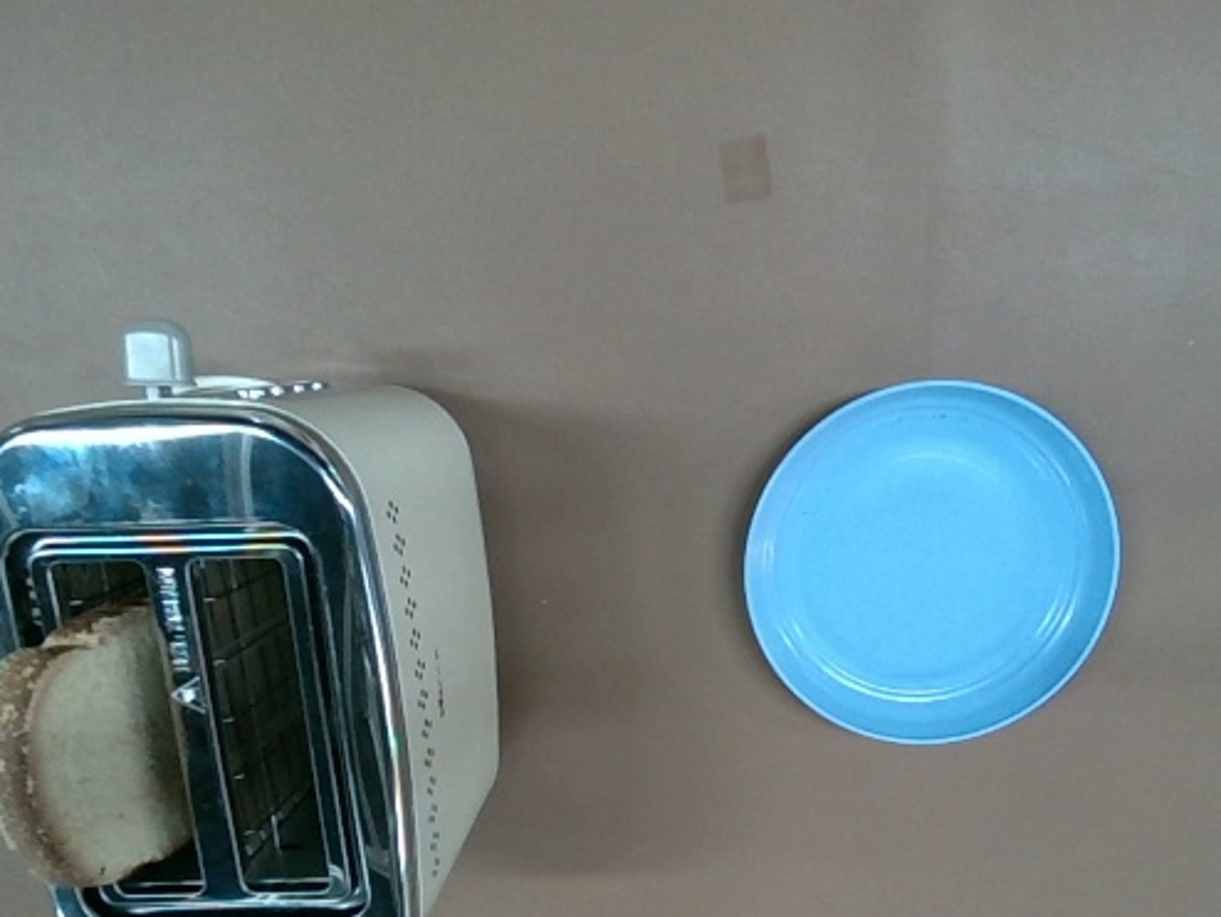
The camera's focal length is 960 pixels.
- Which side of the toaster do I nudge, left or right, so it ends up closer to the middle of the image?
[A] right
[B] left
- B
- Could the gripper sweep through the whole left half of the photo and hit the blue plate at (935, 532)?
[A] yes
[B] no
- B
